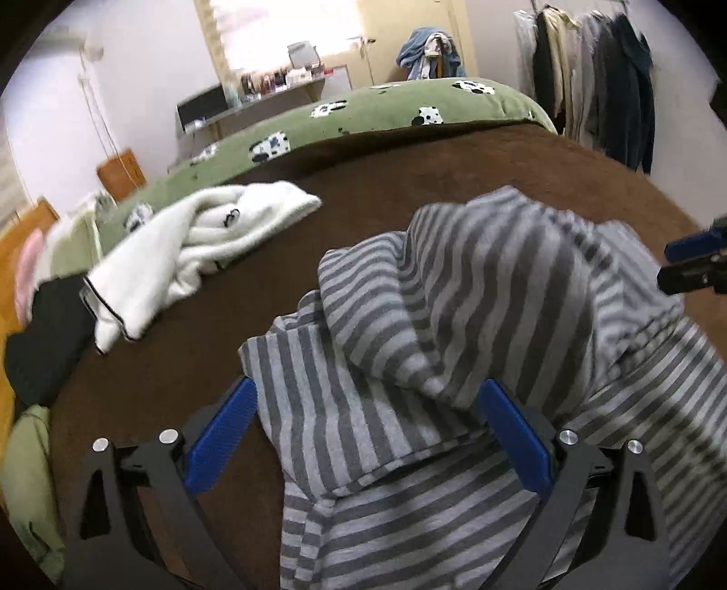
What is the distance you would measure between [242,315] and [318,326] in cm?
13.1

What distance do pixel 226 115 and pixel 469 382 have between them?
6.036 ft

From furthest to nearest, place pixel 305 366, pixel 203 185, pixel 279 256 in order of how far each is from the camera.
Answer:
pixel 203 185 → pixel 279 256 → pixel 305 366

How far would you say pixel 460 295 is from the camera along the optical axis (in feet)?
0.464

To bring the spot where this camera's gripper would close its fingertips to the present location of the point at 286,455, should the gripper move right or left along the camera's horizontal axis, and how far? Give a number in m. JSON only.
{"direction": "left", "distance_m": 0.054}

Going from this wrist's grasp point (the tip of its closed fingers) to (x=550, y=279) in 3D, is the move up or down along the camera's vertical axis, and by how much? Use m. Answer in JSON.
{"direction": "up", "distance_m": 0.044}

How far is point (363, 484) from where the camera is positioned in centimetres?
13.9

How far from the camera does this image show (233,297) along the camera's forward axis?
345 millimetres

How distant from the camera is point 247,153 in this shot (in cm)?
53.8

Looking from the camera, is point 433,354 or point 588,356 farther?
point 433,354

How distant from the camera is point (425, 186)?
1.456 feet

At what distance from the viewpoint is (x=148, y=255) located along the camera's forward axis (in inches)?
14.43

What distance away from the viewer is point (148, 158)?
58.27 inches

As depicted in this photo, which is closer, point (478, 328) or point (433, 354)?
point (478, 328)

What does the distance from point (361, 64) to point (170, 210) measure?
1.953 meters

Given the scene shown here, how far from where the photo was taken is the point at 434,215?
180 mm

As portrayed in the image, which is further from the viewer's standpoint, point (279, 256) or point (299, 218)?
point (299, 218)

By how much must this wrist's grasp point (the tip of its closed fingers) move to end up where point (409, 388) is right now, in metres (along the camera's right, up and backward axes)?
(0.026, -0.017, -0.027)

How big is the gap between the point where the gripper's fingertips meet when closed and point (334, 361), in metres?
0.093

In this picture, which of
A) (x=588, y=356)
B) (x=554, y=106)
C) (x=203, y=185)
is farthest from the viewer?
(x=554, y=106)

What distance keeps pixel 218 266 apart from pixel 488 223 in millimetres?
401

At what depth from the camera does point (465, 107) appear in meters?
0.570

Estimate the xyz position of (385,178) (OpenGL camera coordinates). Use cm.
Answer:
(4.1, 23.3, -49.7)

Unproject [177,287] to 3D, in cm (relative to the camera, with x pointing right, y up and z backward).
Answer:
(-29.9, 2.1, -37.4)

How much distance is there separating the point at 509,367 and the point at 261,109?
206.1cm

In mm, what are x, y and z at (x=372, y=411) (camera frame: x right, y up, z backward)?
(5, -73, -173)
